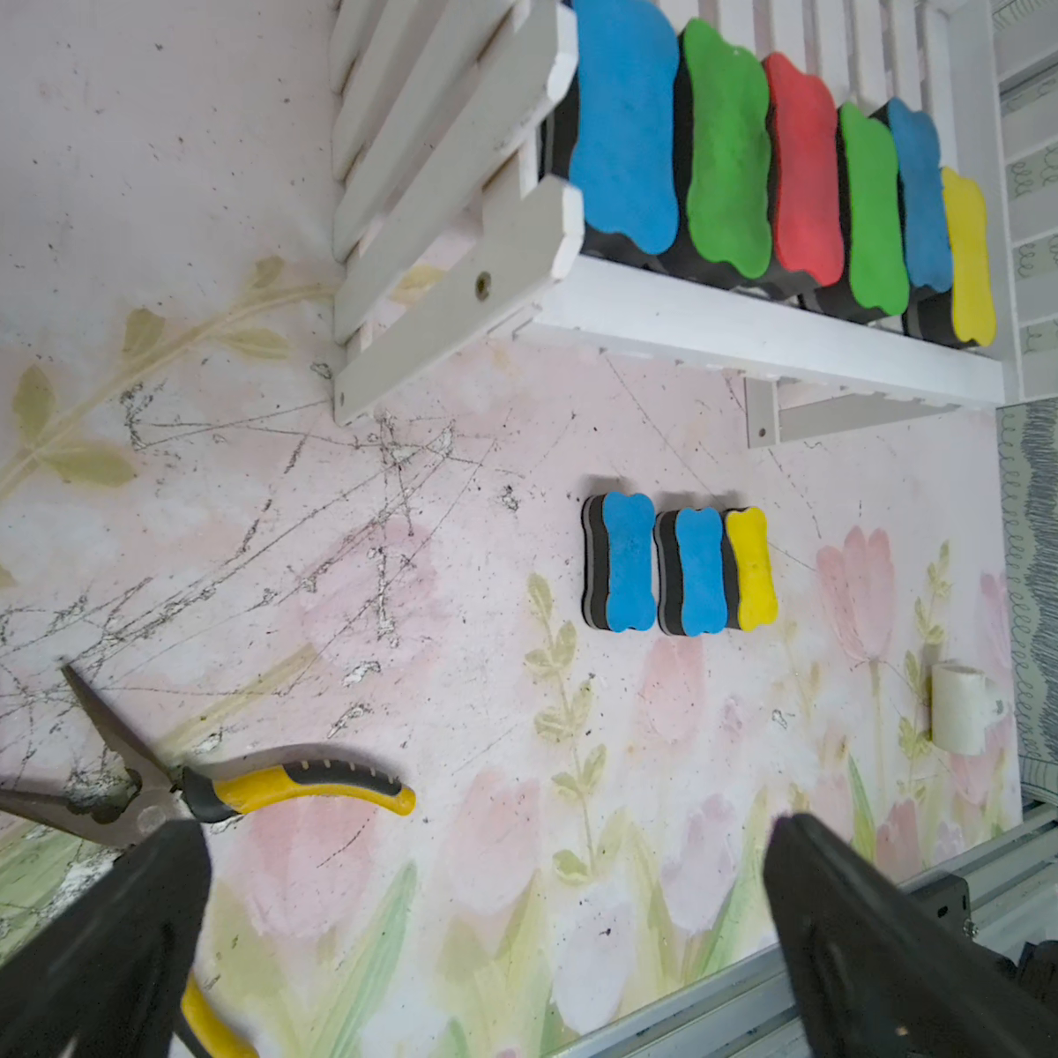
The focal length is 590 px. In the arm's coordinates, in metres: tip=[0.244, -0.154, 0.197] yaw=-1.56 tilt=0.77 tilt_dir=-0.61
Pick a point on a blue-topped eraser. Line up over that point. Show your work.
Blue-topped eraser: pixel (631, 56)
Going straight down, the gripper lands at: (281, 696)
Offset right in the image ≈ 0.059 m
Offset up in the image ≈ 0.177 m
Image right, in the arm's axes = (cos(yaw), sin(yaw)) = (cos(-1.56), sin(-1.56)) = (0.011, -1.000)
Image up, in the arm's axes = (-sin(yaw), cos(yaw)) = (1.000, 0.011)
Move = offset right × image right + offset up × image up = 0.059 × (0.011, -1.000) + 0.177 × (1.000, 0.011) = (0.178, -0.057) m
New position = tip + move = (0.244, -0.154) + (0.178, -0.057) = (0.422, -0.211) m
Length of the move = √(0.178² + (-0.057)²) = 0.187 m
Lined up already (within 0.02 m)? 0.187 ≥ 0.02, so no
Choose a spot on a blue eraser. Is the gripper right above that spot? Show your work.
Blue eraser: pixel (619, 604)
Going straight down, the gripper lands at: (281, 696)
Offset right in the image ≈ 0.170 m
Offset up in the image ≈ 0.034 m
Image right, in the arm's axes = (cos(yaw), sin(yaw)) = (cos(-1.56), sin(-1.56)) = (0.011, -1.000)
Image up, in the arm's axes = (-sin(yaw), cos(yaw)) = (1.000, 0.011)
Move = offset right × image right + offset up × image up = 0.170 × (0.011, -1.000) + 0.034 × (1.000, 0.011) = (0.036, -0.170) m
New position = tip + move = (0.244, -0.154) + (0.036, -0.170) = (0.280, -0.324) m
Length of the move = √(0.036² + (-0.170)²) = 0.174 m
Lined up (within 0.02 m)? 0.174 ≥ 0.02, so no
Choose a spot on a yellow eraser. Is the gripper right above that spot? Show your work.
Yellow eraser: pixel (748, 582)
Going straight down, the gripper lands at: (281, 696)
Offset right in the image ≈ 0.275 m
Offset up in the image ≈ 0.046 m
Image right, in the arm's axes = (cos(yaw), sin(yaw)) = (cos(-1.56), sin(-1.56)) = (0.011, -1.000)
Image up, in the arm's axes = (-sin(yaw), cos(yaw)) = (1.000, 0.011)
Move = offset right × image right + offset up × image up = 0.275 × (0.011, -1.000) + 0.046 × (1.000, 0.011) = (0.049, -0.274) m
New position = tip + move = (0.244, -0.154) + (0.049, -0.274) = (0.293, -0.428) m
Length of the move = √(0.049² + (-0.274)²) = 0.278 m
Lined up (within 0.02 m)? 0.278 ≥ 0.02, so no
